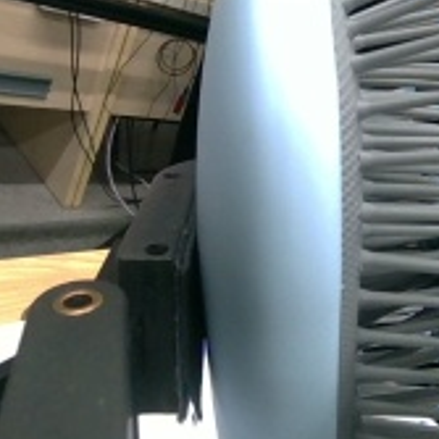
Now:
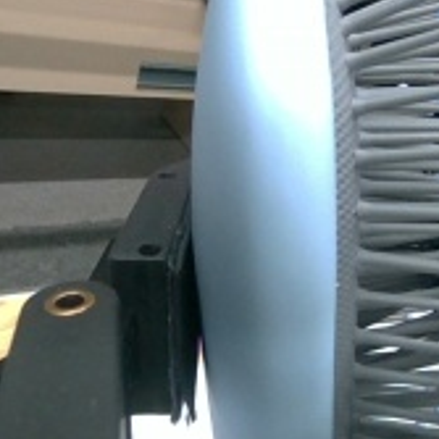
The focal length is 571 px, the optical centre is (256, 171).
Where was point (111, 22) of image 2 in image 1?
out of view
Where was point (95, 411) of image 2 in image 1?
on the gripper
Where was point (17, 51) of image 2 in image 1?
out of view
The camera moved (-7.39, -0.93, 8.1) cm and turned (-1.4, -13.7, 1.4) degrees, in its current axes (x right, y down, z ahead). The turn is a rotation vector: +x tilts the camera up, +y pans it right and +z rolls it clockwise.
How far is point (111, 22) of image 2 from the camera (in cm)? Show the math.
Same point in image 1: out of view, so can't triangulate
Depth ≈ 127.2 cm
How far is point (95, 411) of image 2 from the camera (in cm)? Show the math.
Same point in image 1: it moves with the camera, so can't triangulate
Depth ≈ 5.5 cm
